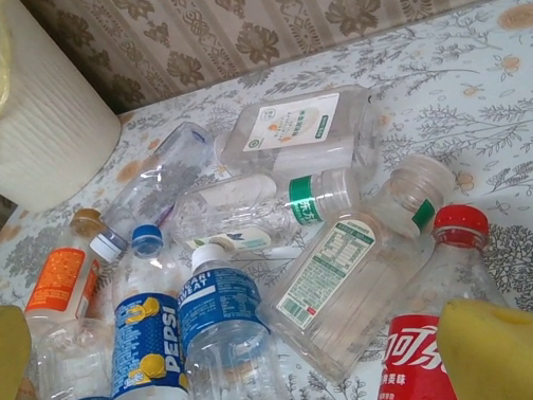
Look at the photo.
- Which half of the picture would contain the orange-labelled bottle at (61,282), left or right, after a flip that keeps the left and right edges where they are?
- left
- Which side of the Pepsi bottle at (140,344), right or left in the camera view, faces away from the blue-labelled bottle at (230,329)?
- left
- Counting items across the picture from one side, which side, left or right, should you count from for the red-labelled bottle at (426,351) to be counted before the Pepsi bottle at (140,344)?
- right
- Would a person facing the camera see the red-labelled bottle at (426,351) to the left of the blue-labelled bottle at (230,329)?
- yes
- A laser rangefinder at the camera fires one pulse that strikes both the red-labelled bottle at (426,351) and the Pepsi bottle at (140,344). Does the reflection off the red-labelled bottle at (426,351) come back later?
- no
